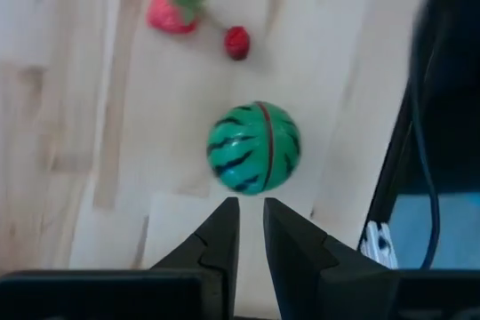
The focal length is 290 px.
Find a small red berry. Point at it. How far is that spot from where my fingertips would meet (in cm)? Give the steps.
Where the fingertips would meet: pixel (256, 212), depth ~ 11.0 cm
Small red berry: pixel (236, 40), depth ~ 19.0 cm
Forward = object depth - fingertip depth = 19.0 - 11.0 = 8.0 cm
Right of the fingertips ~ -0.6 cm
Down from the fingertips ~ -10.0 cm
Distance = sqrt(forward**2 + right**2 + down**2) = sqrt(8.0**2 + (-0.6)**2 + (-10.0)**2) = 12.8 cm
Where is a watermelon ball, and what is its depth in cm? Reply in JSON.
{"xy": [253, 148], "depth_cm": 16.5}
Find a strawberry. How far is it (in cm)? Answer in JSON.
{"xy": [172, 14], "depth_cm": 17.2}
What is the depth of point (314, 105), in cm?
22.0
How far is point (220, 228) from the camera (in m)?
0.078
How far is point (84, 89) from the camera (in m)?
0.200
